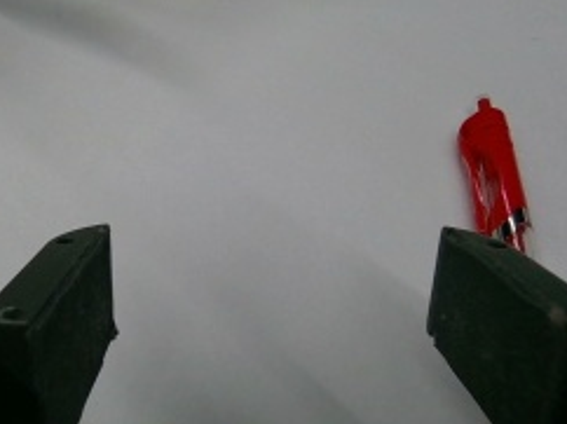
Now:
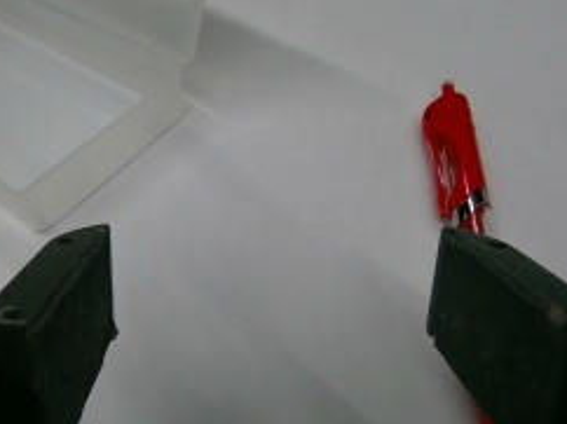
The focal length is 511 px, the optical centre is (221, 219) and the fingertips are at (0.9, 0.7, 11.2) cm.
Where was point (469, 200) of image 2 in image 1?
[510, 219]
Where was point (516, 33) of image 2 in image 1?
[552, 46]
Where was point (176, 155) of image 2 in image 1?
[191, 157]
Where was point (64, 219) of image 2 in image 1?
[73, 214]
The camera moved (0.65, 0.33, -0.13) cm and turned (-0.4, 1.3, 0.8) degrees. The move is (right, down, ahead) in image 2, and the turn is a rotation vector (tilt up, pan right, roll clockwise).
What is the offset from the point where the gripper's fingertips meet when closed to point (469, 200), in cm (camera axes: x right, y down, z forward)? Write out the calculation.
Same point in image 1: (510, 219)
Lens distortion: small
Corrected for the turn = (510, 219) rotated by (0.4, -1.3, -0.8) degrees = (495, 212)
Shift in x = 495 - 469 = 26 px
Pixels from centre = 495 - 221 = 274 px
Depth = (focal length * move right - pixels from centre * move ahead) / shift = (511 * 0.65 - 274 * (-0.13)) / 26 = (332.15 - (-35.62)) / 26 = 367.77 / 26 = 14.1 cm
Right of the camera = (x - centre x) * depth / focal length = (469 - 221) * 14.1 / 511 = 6.8 cm
Down from the camera = (y - centre y) * depth / focal length = (200 - 219) * 14.1 / 511 = -0.5 cm
From the fingertips = (right, down, depth) - fingertips = (6.8, -0.5, 14.1) - (0.9, 0.7, 11.2) = (5.9, -1.2, 2.9) cm
Between the fingers? no
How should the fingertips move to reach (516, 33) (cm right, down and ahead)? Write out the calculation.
Same point in image 1: (552, 46)
Lens distortion: small
Corrected for the turn = (552, 46) rotated by (0.4, -1.3, -0.8) degrees = (534, 40)
Shift in x = 534 - 516 = 18 px
Pixels from centre = 534 - 221 = 313 px
Depth = (focal length * move right - pixels from centre * move ahead) / shift = (511 * 0.65 - 313 * (-0.13)) / 18 = (332.15 - (-40.69)) / 18 = 372.84 / 18 = 20.7 cm
Right of the camera: about 12.1 cm
Down from the camera: about -7.6 cm
From the fingertips = (right, down, depth) - fingertips = (12.1, -7.6, 20.7) - (0.9, 0.7, 11.2) = (11.2, -8.3, 9.5) cm
Between the fingers? no
